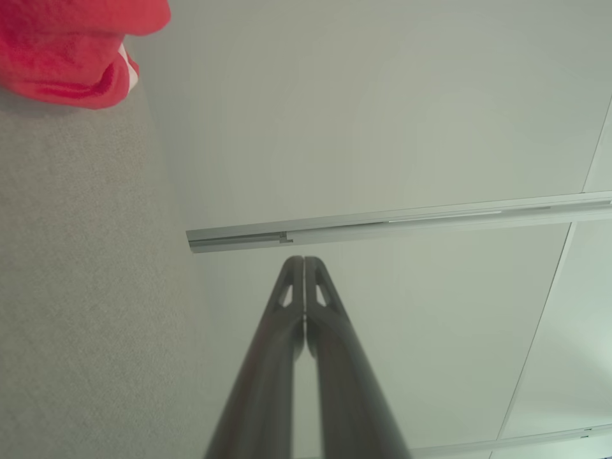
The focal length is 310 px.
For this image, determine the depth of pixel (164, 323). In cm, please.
31
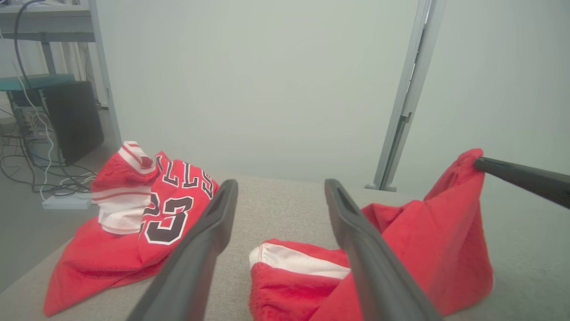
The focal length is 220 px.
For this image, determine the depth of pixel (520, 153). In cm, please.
68
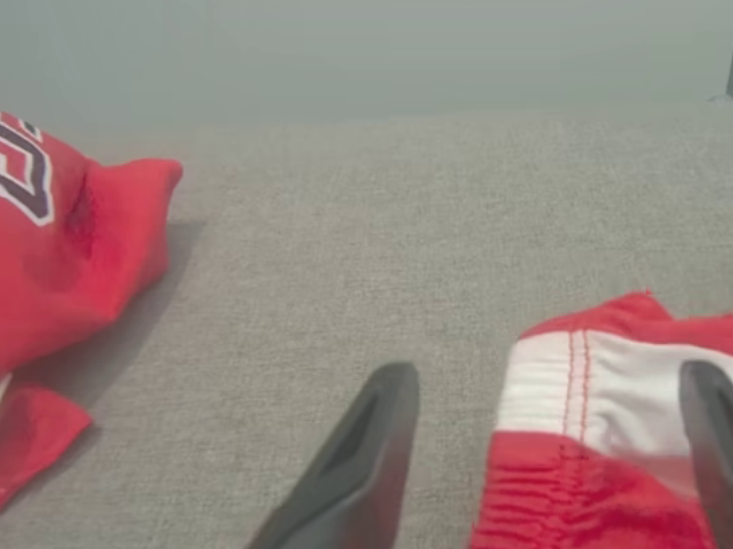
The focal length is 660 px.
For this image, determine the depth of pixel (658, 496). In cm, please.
11
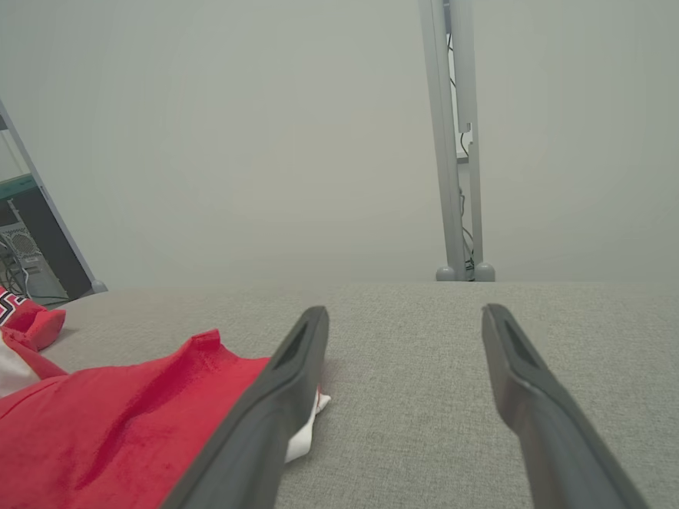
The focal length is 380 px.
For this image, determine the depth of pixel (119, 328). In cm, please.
47
